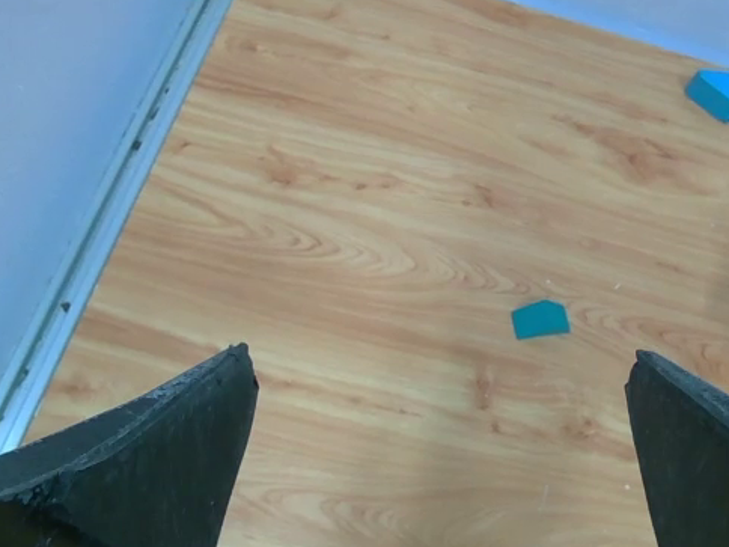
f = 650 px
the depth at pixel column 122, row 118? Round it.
0.61 meters.

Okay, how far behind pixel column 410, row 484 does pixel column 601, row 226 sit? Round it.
0.09 meters more distance.

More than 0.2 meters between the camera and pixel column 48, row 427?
yes

